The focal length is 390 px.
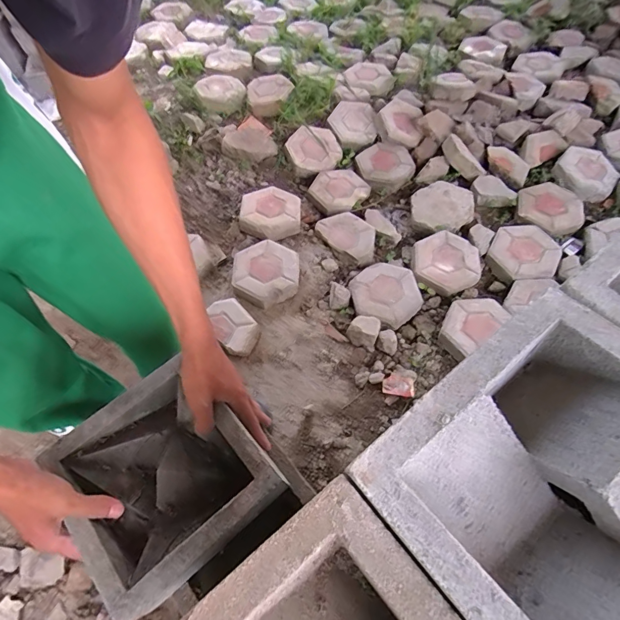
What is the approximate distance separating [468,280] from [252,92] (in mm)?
1081

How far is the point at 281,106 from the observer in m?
1.461

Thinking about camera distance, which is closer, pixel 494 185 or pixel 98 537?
pixel 98 537

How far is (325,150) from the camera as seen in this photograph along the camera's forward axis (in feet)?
4.678

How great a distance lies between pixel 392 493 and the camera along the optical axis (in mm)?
226

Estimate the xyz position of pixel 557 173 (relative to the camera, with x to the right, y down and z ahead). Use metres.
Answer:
(0.837, -0.460, 1.332)

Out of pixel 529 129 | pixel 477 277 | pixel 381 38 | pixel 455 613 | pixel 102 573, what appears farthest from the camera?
pixel 381 38

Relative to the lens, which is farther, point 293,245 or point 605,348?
point 293,245

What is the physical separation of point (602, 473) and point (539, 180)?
1401 millimetres

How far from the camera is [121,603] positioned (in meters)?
0.378

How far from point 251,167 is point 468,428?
4.441 feet

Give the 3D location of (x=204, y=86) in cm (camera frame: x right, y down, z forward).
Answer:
(-40.5, -85.9, 151.7)

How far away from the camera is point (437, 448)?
0.240 metres

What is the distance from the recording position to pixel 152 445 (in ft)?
1.573

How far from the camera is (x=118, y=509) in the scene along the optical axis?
0.430m

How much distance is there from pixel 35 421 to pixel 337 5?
6.880 feet

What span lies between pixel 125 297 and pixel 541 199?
4.214 ft

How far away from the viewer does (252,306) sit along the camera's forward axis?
118.2 cm

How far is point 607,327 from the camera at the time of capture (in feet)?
0.873

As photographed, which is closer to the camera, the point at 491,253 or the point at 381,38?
the point at 491,253

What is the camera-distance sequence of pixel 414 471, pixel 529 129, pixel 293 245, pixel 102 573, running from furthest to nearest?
pixel 529 129, pixel 293 245, pixel 102 573, pixel 414 471

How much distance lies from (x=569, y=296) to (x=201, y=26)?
6.914ft

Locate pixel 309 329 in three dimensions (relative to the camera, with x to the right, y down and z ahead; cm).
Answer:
(-0.1, 5.6, 114.2)
